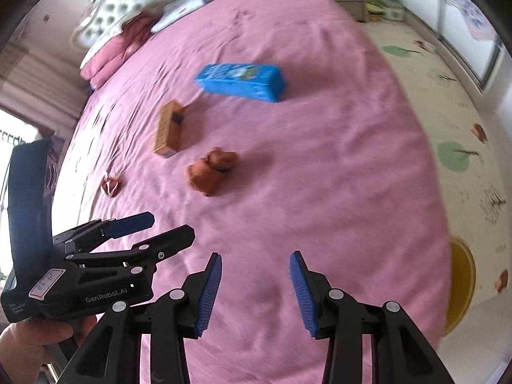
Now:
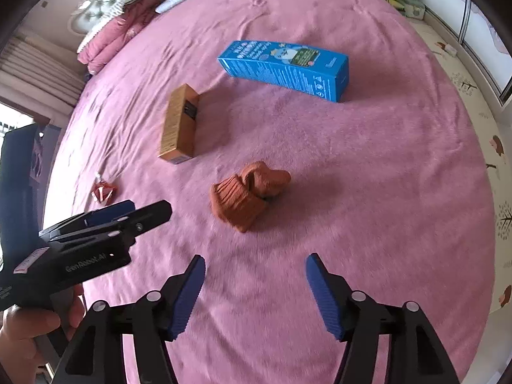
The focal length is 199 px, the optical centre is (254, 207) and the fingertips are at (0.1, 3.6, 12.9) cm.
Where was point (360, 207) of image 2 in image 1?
[287, 170]
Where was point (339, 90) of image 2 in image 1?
[276, 93]
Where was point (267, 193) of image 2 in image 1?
[222, 166]
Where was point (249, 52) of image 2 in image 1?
[215, 73]
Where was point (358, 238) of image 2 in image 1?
[286, 192]
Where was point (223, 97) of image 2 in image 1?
[200, 107]
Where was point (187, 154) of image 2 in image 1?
[173, 149]
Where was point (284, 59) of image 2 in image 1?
[236, 77]
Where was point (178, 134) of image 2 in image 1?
[167, 135]
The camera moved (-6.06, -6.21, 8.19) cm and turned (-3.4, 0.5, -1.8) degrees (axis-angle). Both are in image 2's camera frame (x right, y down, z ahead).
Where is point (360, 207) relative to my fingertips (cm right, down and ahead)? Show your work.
Same point in image 1: (287, 170)
Lens distortion: too large to triangulate
Depth by eye ~ 17.3 cm
Right of the camera ~ 10.2 cm
Down from the camera ~ 0.0 cm
From the fingertips = (right, down, depth) - fingertips = (10.2, 0.0, 17.3) - (0.1, 3.6, 12.9) = (10.1, -3.6, 4.4) cm
Between the fingers? no
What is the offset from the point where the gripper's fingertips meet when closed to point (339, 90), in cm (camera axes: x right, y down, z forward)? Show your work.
Same point in image 1: (276, 93)
Lens distortion: too large to triangulate
Depth by eye ~ 18.4 cm
Right of the camera ~ 9.7 cm
Down from the camera ~ -13.4 cm
From the fingertips = (right, down, depth) - fingertips = (9.7, -13.4, 18.4) - (0.1, 3.6, 12.9) = (9.6, -17.0, 5.5) cm
Between the fingers? no
